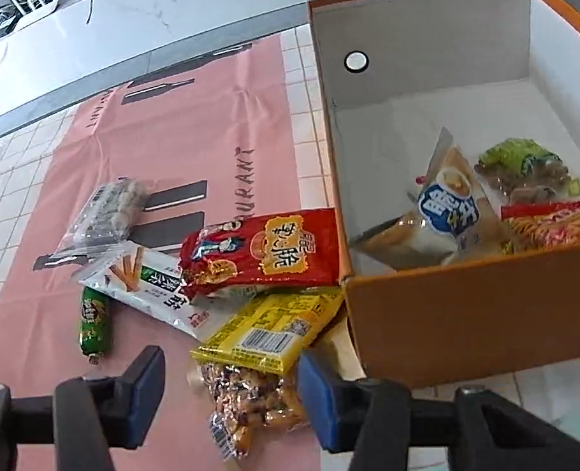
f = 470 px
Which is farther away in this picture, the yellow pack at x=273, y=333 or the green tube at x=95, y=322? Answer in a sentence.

The green tube is further away.

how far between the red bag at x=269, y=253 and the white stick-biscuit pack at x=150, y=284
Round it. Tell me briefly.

roughly 4 in

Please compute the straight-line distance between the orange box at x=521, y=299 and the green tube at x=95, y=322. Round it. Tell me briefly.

Estimated: 11 in.

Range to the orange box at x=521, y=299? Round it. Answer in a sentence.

The orange box at x=521, y=299 sits about 8 in away.

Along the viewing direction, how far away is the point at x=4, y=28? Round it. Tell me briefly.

Approximately 61 in.

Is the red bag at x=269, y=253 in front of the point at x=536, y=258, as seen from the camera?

no

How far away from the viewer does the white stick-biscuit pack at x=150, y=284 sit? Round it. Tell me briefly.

13 in from the camera.

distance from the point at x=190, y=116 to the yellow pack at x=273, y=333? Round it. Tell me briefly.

Straight line: 12 in.

